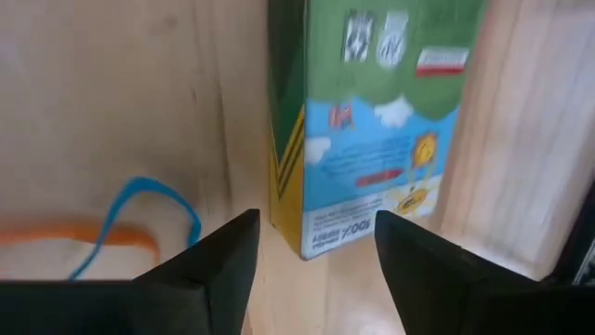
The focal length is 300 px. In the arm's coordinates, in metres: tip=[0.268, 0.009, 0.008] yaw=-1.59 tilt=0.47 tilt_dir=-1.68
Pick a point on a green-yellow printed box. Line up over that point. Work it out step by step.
Green-yellow printed box: pixel (373, 121)
Going straight down, the gripper lands at: (324, 219)
Error right in the image ≈ 0.016 m
Error up in the image ≈ 0.034 m
Image right, in the arm's axes = (cos(yaw), sin(yaw)) = (cos(-1.59), sin(-1.59)) = (-0.019, -1.000)
Image up, in the arm's axes = (-sin(yaw), cos(yaw)) = (1.000, -0.019)
Move = error right × image right + error up × image up = 0.016 × (-0.019, -1.000) + 0.034 × (1.000, -0.019) = (0.034, -0.017) m
Target = tip + move = (0.268, 0.009) + (0.034, -0.017) = (0.302, -0.008) m
Length of the move = √(0.034² + (-0.017)²) = 0.038 m
Lined up already (within 0.02 m)? 0.038 ≥ 0.02, so no
